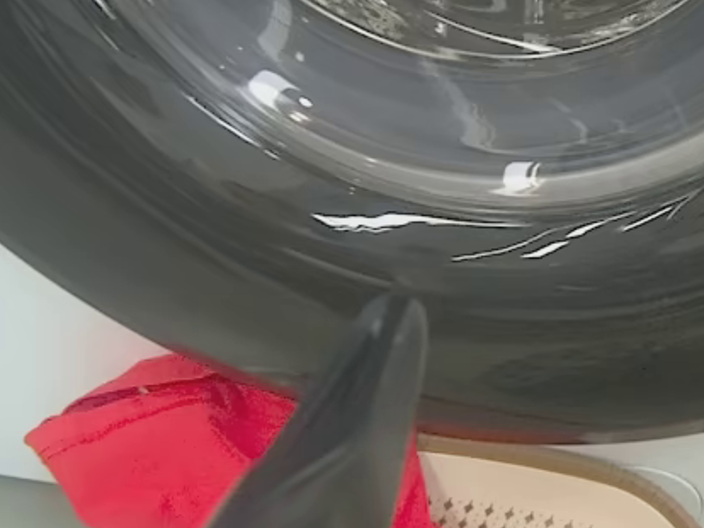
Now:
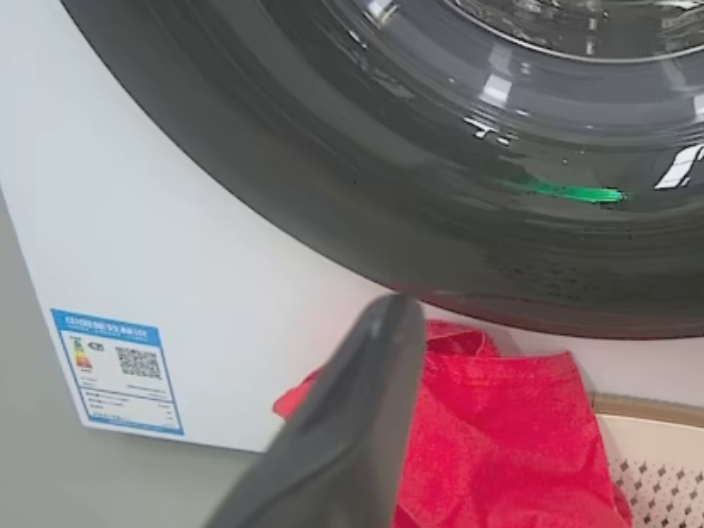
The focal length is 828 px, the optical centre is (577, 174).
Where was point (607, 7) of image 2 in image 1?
[462, 9]
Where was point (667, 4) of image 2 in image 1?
[531, 8]
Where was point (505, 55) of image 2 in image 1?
[331, 56]
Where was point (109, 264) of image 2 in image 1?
out of view
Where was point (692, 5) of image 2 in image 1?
[559, 10]
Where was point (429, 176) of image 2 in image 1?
[226, 188]
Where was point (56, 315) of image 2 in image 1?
out of view
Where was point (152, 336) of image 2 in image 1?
out of view
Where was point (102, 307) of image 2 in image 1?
out of view
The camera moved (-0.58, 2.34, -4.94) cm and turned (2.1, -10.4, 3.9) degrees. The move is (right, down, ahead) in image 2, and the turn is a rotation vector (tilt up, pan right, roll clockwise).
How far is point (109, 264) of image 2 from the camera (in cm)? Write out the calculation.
In image 1: out of view, so can't triangulate
Depth by eye: about 46.9 cm
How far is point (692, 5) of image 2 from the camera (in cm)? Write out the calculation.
In image 1: (559, 10)
Lens distortion: small
Without the rotation = (559, 10) rotated by (-2.1, 10.4, -3.9) degrees = (700, 36)
Shift in y = 36 - 5 = 31 px
Pixels from centre = 36 - 174 = -138 px
Depth = (focal length * move down - pixels from centre * move ahead) / shift = (828 * 2.34 - (-138) * (-4.94)) / 31 = (1937.52 - 681.72) / 31 = 1255.8 / 31 = 40.5 cm
